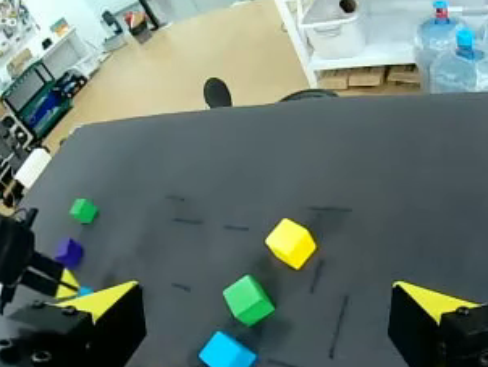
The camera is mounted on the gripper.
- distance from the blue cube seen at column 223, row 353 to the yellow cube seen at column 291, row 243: 4 inches
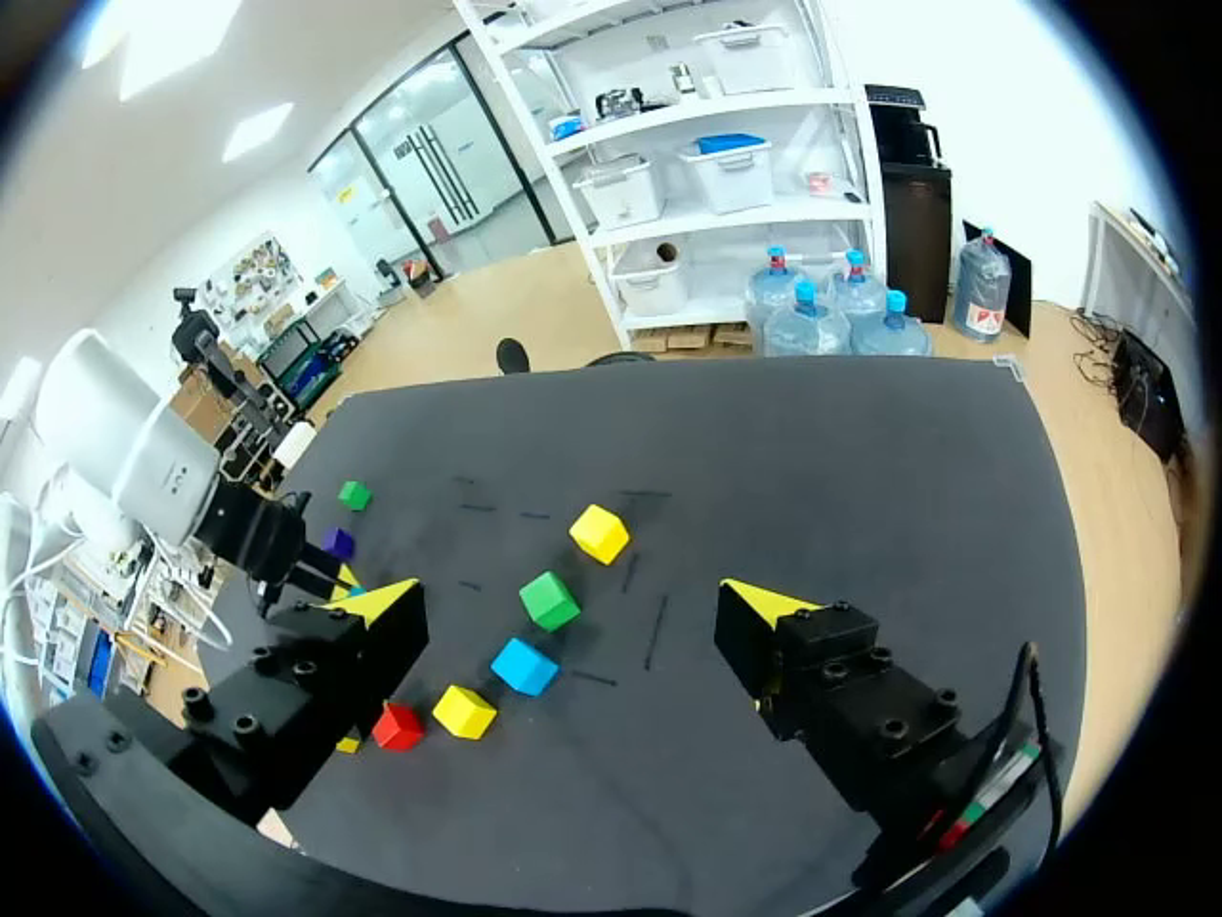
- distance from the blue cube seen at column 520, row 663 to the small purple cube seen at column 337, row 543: 12 inches
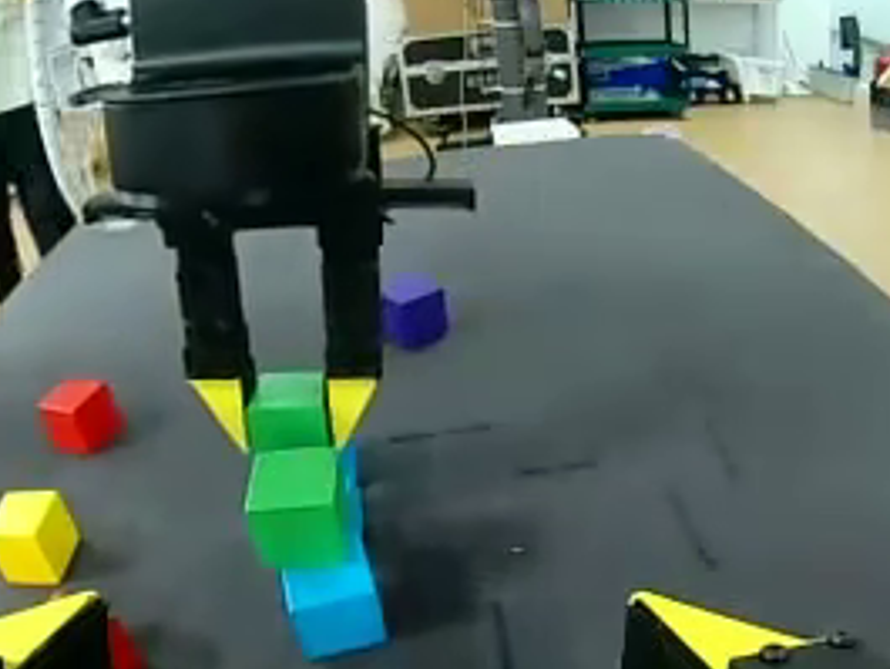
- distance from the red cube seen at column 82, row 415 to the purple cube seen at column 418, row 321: 8 inches
